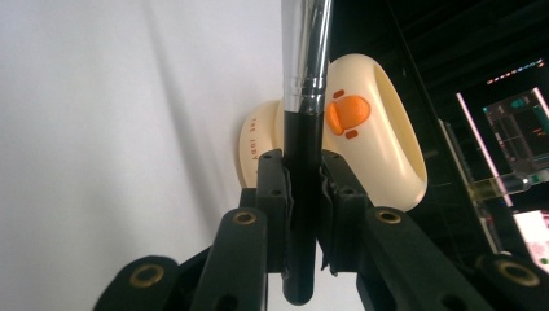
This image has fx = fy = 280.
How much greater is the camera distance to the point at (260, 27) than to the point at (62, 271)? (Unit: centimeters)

19.6 centimetres.

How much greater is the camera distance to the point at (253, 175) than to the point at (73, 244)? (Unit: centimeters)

7.2 centimetres.

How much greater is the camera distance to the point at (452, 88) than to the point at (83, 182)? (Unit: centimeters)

164.7 centimetres.

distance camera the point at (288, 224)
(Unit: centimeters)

7.8 centimetres.

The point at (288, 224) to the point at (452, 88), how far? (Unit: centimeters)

207.3 centimetres.

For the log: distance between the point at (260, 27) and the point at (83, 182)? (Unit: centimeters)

24.2 centimetres.

